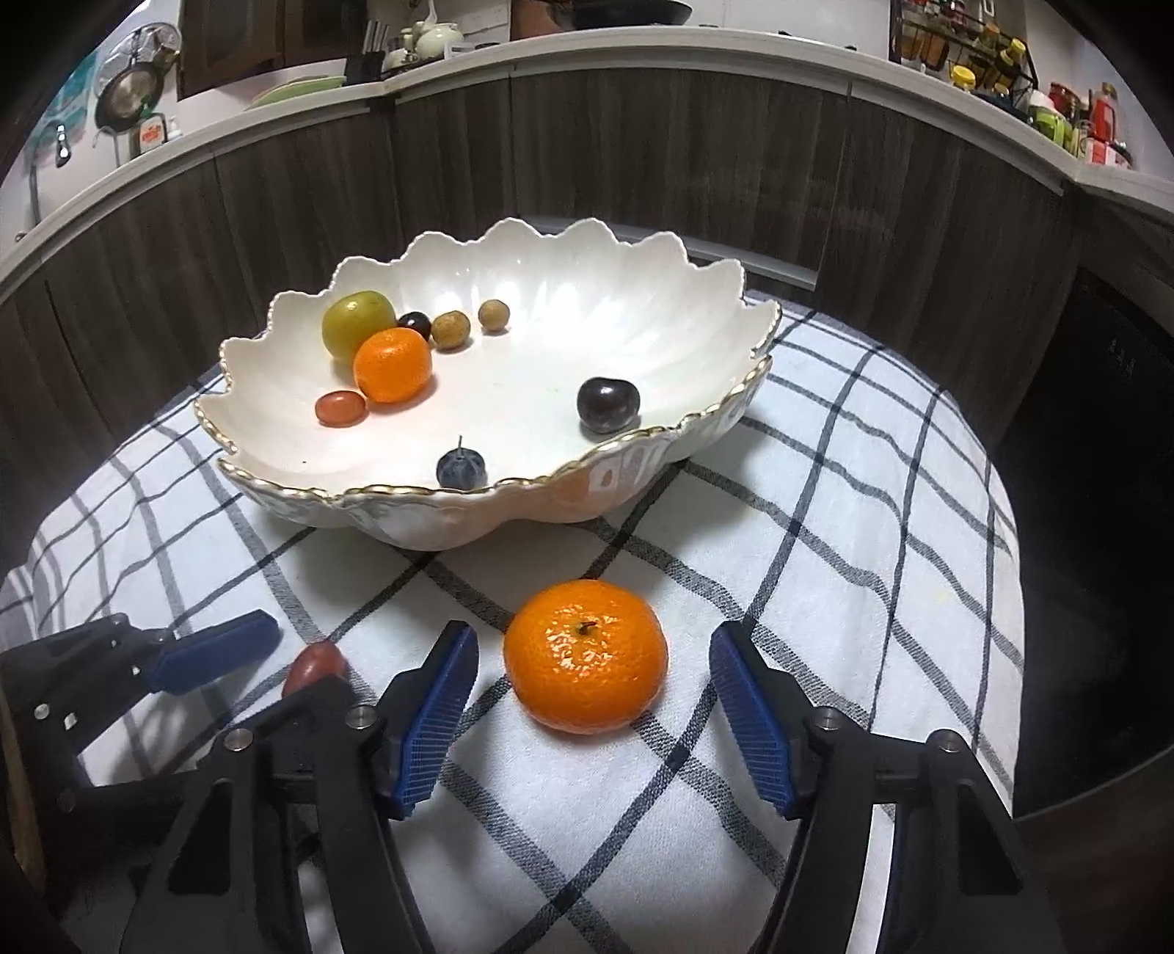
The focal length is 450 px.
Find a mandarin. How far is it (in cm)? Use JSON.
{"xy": [585, 655], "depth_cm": 10.9}
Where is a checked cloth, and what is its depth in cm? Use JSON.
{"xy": [844, 514], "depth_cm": 18.1}
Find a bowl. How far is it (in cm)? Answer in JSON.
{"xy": [514, 481], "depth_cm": 11.5}
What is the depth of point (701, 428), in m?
0.141
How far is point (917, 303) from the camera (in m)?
0.515
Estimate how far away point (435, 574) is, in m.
0.166
